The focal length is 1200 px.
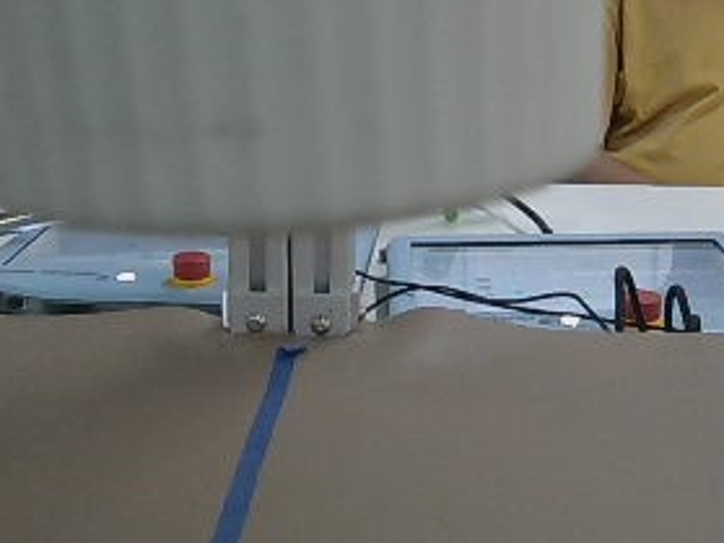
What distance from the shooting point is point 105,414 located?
54.1 centimetres

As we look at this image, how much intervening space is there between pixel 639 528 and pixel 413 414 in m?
0.126

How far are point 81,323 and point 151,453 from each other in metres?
0.153

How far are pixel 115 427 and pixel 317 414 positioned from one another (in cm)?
8.7

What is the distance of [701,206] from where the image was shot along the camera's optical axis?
1.226 metres

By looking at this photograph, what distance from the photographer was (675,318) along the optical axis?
2.341 feet

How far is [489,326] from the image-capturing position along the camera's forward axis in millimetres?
633

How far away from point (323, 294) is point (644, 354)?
0.166m

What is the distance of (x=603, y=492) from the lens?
1.553 feet

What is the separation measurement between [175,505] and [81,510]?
0.034m

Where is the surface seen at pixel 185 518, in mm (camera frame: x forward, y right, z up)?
(458, -66, -92)

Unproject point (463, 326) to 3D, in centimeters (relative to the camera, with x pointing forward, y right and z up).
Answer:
(63.3, 5.4, -2.9)

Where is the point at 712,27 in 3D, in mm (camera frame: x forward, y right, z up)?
(1522, 454, 317)

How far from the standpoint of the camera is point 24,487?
0.483 meters

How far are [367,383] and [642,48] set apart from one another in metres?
1.094

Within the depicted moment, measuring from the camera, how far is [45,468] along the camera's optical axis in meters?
0.496

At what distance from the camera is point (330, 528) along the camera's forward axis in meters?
0.451

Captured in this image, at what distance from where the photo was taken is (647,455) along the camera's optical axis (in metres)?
0.501
